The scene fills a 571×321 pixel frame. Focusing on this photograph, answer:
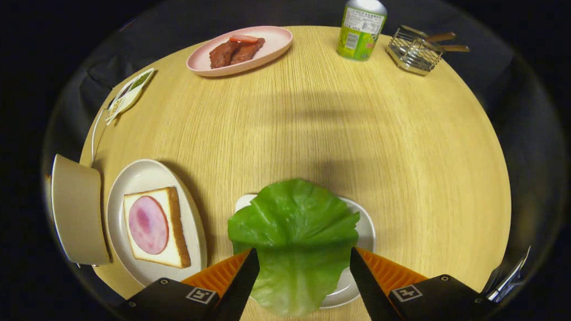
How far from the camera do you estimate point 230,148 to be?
8.58 inches

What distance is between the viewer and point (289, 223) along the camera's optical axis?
0.493ft

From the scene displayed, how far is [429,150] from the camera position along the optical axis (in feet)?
0.634

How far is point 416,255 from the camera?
0.141 meters

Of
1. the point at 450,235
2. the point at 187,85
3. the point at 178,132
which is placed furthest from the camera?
the point at 187,85

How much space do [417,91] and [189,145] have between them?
38.4 centimetres

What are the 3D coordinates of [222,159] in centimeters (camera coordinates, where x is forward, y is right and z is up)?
(21.3, -7.7, 0.3)

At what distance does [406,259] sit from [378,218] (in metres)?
0.073

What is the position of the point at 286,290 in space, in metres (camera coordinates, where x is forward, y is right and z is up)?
(0.125, -0.003, -0.136)

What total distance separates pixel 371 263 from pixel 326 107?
21.3 centimetres

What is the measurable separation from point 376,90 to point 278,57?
18.7 centimetres

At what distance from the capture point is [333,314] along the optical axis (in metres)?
0.124

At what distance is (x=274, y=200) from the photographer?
0.525ft

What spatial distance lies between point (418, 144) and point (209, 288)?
0.284 meters

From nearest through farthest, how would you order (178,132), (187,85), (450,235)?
1. (450,235)
2. (178,132)
3. (187,85)

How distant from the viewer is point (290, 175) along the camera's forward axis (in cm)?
19.7

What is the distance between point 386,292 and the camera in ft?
0.189

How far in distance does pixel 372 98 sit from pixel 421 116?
8.5cm

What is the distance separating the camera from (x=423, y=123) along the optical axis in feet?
0.690

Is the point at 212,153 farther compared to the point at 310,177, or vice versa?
the point at 212,153

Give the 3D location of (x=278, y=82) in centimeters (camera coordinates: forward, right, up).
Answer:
(25.6, -1.3, 13.9)

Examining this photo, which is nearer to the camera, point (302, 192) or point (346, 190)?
point (302, 192)
